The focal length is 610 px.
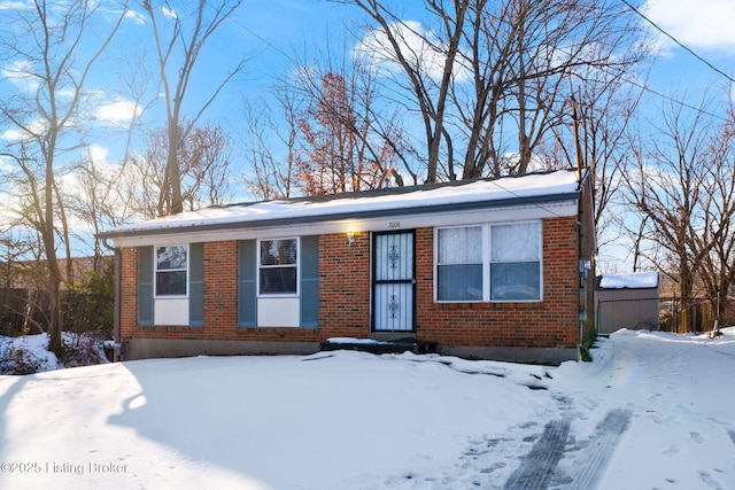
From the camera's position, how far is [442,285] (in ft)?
35.0

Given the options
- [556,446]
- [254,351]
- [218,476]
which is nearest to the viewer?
[218,476]

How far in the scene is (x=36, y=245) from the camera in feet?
80.3

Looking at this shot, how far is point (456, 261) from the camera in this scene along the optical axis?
10.5 meters

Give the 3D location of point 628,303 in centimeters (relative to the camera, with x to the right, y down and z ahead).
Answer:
(1132, 254, 2633)

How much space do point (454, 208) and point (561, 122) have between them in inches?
601

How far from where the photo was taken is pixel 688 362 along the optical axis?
421 inches

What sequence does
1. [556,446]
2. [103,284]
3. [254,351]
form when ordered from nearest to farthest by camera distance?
[556,446]
[254,351]
[103,284]

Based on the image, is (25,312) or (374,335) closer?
(374,335)

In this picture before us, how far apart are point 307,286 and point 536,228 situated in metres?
4.54

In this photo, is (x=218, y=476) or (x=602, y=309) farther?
(x=602, y=309)

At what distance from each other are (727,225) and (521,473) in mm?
27485

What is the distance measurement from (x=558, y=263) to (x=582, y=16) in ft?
47.3

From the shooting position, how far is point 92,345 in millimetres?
18609

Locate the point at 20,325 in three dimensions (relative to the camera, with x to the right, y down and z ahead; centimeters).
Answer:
(-1235, 286, 2161)

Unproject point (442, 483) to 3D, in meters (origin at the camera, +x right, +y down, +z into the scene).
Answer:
(0.55, 1.74, 4.43)

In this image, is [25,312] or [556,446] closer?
[556,446]

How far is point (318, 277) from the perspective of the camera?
11719mm

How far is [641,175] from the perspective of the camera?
2978cm

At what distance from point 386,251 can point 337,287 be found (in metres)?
1.18

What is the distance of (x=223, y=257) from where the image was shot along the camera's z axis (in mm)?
12719

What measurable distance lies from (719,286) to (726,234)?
2.38 m

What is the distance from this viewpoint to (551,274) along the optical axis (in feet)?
31.9
